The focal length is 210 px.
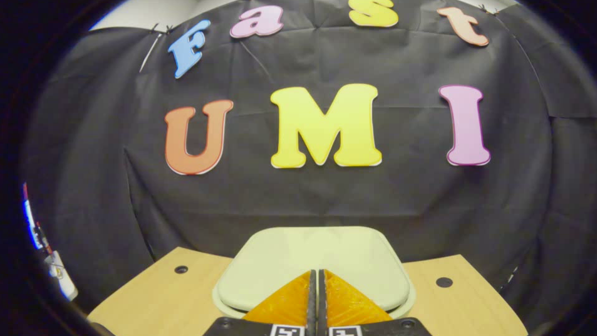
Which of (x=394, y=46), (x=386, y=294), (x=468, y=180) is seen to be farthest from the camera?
(x=394, y=46)

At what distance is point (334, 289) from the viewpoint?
110mm

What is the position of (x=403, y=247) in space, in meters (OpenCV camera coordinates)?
(0.352, 0.302, 0.557)

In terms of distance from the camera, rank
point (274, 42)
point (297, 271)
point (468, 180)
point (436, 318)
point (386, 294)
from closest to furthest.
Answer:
1. point (386, 294)
2. point (297, 271)
3. point (436, 318)
4. point (468, 180)
5. point (274, 42)

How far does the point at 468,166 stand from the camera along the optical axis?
0.457m

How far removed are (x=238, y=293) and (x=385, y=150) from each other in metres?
0.561

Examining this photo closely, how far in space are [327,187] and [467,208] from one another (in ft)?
1.642

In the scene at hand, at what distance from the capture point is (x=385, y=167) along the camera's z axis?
1.847 feet

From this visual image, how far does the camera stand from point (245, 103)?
64.8cm

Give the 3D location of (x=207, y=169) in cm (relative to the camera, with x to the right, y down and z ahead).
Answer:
(-32.7, 0.0, 65.8)

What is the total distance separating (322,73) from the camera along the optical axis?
601mm

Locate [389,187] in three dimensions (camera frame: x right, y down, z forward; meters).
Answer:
(0.279, 0.065, 0.561)

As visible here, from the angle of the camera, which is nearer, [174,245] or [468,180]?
[468,180]

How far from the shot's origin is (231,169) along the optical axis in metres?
0.653

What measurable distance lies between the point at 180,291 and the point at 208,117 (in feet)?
2.225

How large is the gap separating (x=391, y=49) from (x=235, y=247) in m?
0.983

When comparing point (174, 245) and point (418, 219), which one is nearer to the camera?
point (418, 219)

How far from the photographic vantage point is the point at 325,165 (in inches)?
24.30

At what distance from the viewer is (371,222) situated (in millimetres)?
580

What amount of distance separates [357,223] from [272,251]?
1.400 ft

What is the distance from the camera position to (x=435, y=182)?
507 mm

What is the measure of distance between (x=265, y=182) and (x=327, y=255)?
17.95 inches

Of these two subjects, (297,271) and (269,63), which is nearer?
(297,271)
